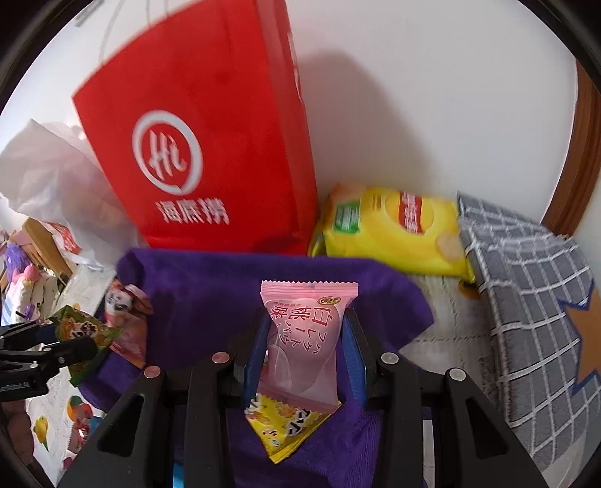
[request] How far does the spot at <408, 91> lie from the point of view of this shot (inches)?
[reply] 7.7in
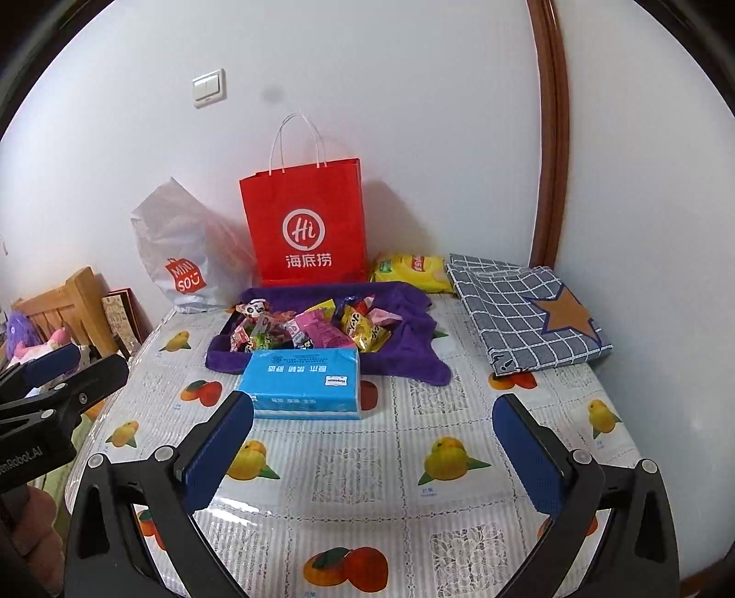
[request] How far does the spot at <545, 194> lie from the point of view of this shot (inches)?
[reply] 21.7in
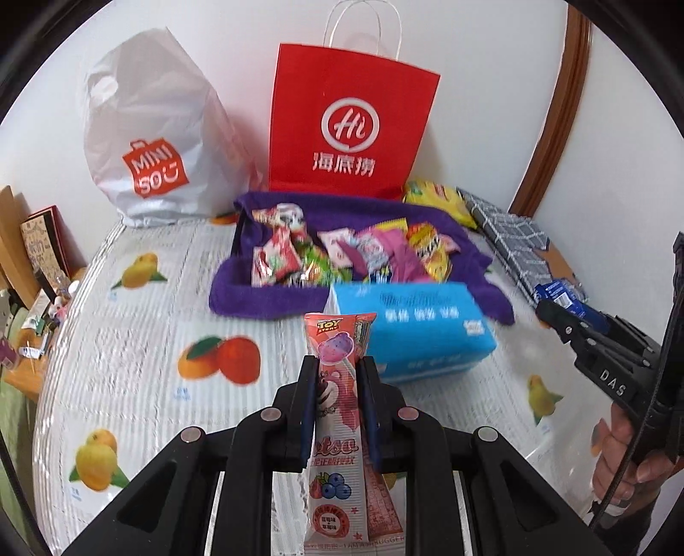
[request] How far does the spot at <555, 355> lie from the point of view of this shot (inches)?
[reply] 11.7in
